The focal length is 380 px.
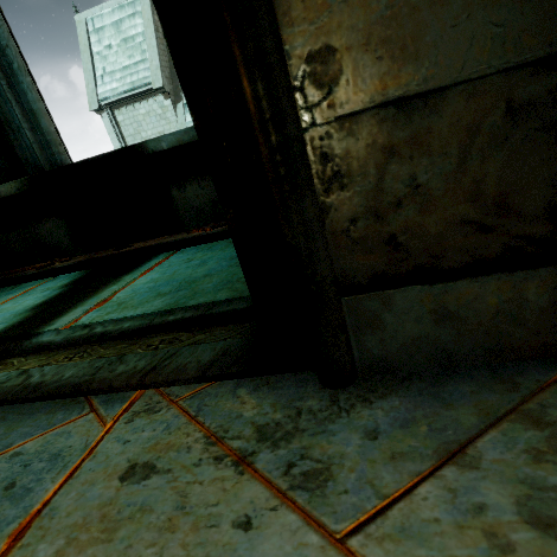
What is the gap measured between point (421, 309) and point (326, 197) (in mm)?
297

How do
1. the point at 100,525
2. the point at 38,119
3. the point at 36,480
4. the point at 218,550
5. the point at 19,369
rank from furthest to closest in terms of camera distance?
the point at 38,119 → the point at 19,369 → the point at 36,480 → the point at 100,525 → the point at 218,550

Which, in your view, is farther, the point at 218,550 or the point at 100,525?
the point at 100,525

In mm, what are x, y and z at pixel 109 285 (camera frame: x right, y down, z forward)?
(-966, 50, 2264)

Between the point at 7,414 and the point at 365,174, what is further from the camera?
the point at 7,414

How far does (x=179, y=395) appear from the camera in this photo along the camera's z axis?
100cm

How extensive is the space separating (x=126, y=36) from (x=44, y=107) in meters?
27.5

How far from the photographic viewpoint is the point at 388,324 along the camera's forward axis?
0.78 meters

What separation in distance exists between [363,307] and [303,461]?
324 millimetres

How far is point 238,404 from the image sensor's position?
0.88 meters

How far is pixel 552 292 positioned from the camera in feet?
2.24

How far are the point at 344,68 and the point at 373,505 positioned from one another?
27.2 inches

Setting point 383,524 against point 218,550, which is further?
point 218,550

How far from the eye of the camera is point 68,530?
2.20ft

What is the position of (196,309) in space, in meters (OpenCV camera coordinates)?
(-0.31, 0.13, 1.46)

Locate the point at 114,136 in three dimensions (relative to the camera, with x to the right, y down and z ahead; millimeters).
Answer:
(-10886, -9332, 27135)

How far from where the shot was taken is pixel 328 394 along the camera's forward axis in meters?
0.82

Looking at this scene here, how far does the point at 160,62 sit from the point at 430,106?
28.8 m

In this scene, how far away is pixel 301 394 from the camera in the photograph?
85 centimetres

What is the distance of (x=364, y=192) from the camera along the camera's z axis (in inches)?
27.5

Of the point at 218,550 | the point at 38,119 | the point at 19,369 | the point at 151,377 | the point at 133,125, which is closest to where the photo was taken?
the point at 218,550

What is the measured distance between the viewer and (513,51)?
576 mm

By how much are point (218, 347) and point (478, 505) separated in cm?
77
